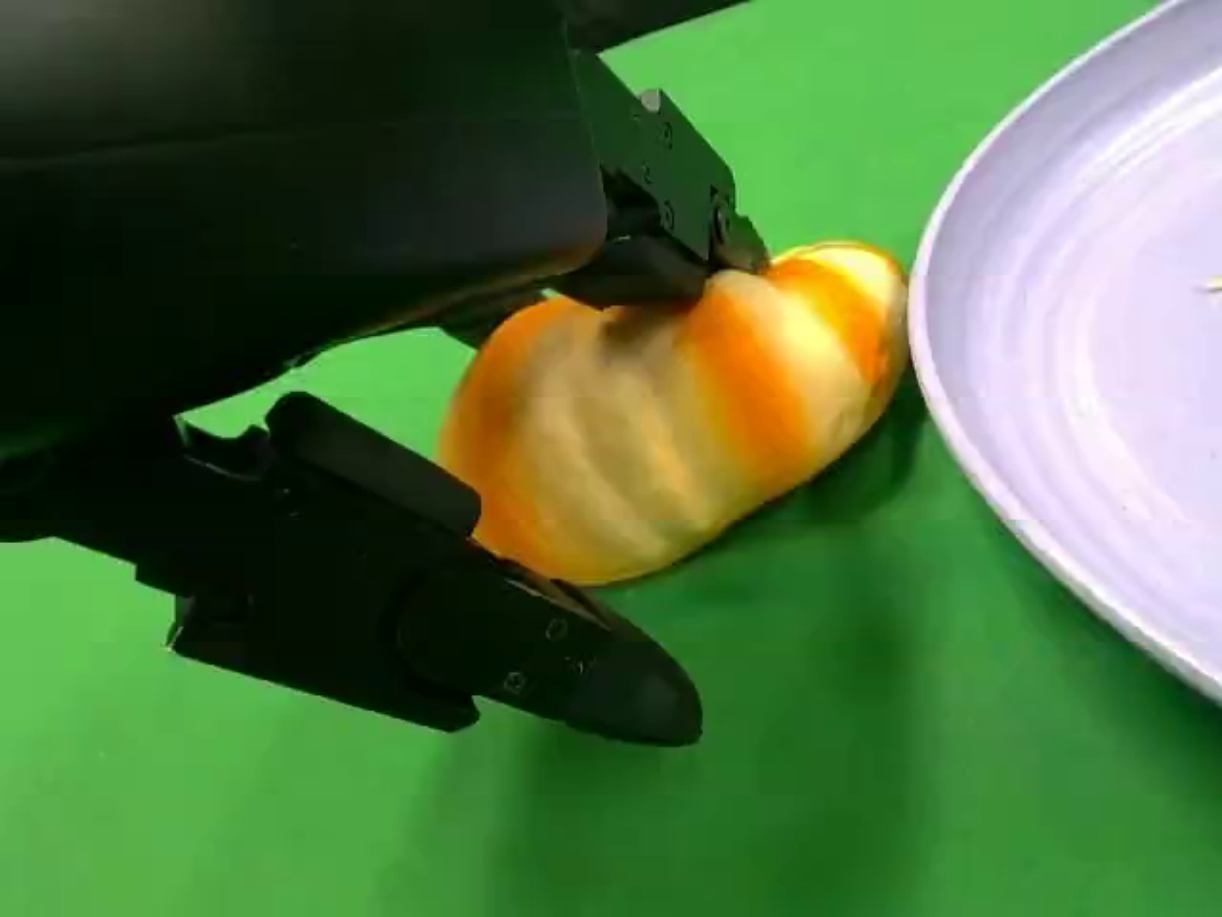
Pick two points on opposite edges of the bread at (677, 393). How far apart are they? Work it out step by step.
Physical size ≈ 4.5 cm
Edges: (659, 305), (708, 541)
Size in pixels = √((708 − 659)² + (541 − 305)²) = 241 px
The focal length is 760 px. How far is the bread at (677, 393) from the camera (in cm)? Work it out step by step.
Distance from the camera = focal length × physical size / size in pixels = 760 × 4.5 / 241 = 14.2 cm
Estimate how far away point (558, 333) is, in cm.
14.3
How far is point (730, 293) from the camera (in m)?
0.131
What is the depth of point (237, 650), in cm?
8.4
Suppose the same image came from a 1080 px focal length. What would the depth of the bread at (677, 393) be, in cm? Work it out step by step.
Distance from the camera = focal length × physical size / size in pixels = 1080 × 4.5 / 241 = 20.2 cm
